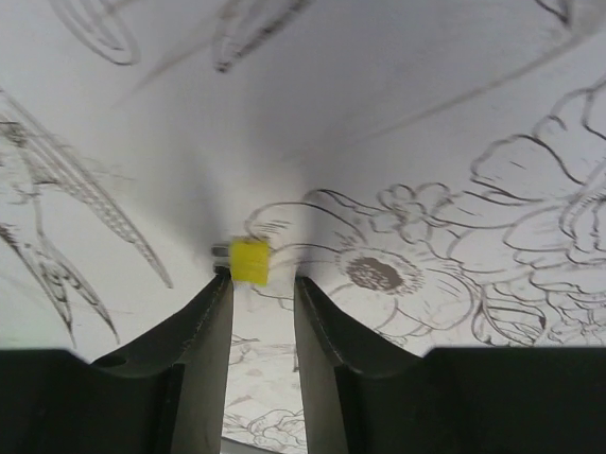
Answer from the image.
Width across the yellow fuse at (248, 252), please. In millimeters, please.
13 mm

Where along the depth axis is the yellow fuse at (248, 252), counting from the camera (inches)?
5.4 in

